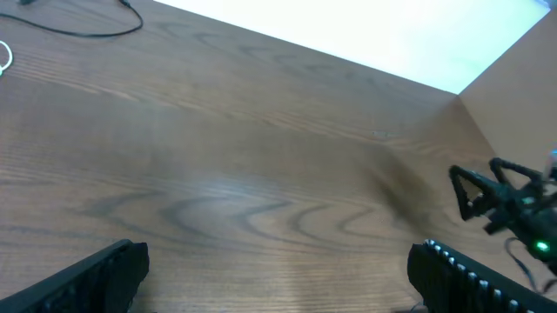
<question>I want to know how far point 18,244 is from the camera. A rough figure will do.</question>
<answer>335 mm.</answer>
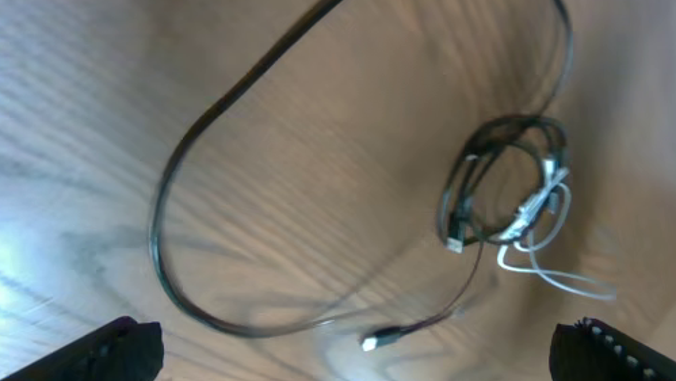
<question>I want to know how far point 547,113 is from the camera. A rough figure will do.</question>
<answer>382 mm.</answer>
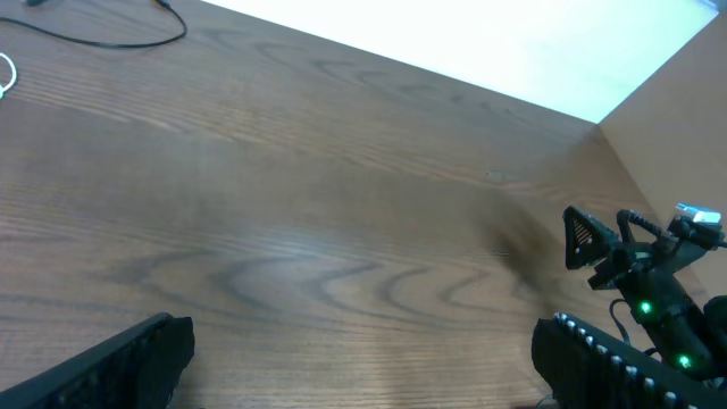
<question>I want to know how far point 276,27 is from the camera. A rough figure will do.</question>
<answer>743 mm.</answer>
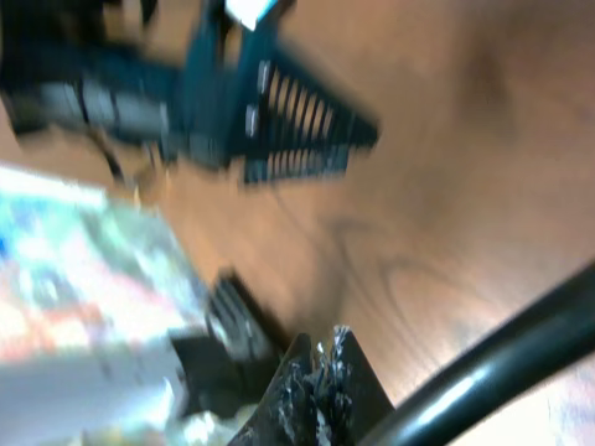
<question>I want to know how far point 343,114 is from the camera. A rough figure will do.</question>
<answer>194 mm.</answer>
